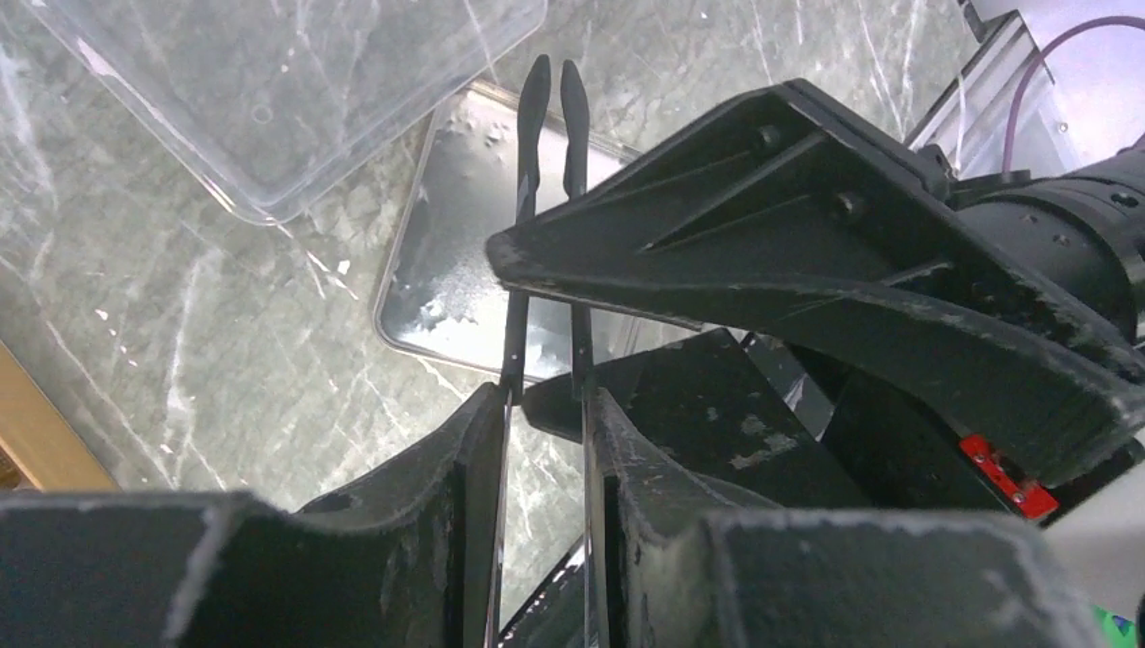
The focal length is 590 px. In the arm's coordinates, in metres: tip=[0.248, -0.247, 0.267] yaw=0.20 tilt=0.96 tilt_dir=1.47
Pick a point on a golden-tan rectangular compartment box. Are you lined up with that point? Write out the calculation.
Golden-tan rectangular compartment box: at (49, 465)
Going straight down, the gripper lands at: (412, 355)
Offset right in the image ≈ -0.177 m
Offset up in the image ≈ -0.051 m
Image right, in the arm's axes = (cos(yaw), sin(yaw)) = (cos(0.20), sin(0.20)) = (0.980, 0.199)
Image up, in the arm's axes = (-sin(yaw), cos(yaw)) = (-0.199, 0.980)
Move = offset right × image right + offset up × image up = -0.177 × (0.980, 0.199) + (-0.051) × (-0.199, 0.980) = (-0.163, -0.085) m
Goal = tip + move = (0.248, -0.247) + (-0.163, -0.085) = (0.085, -0.332) m
Length of the move = √((-0.163)² + (-0.085)²) = 0.184 m
Lined up (within 0.02 m)? 0.184 ≥ 0.02, so no
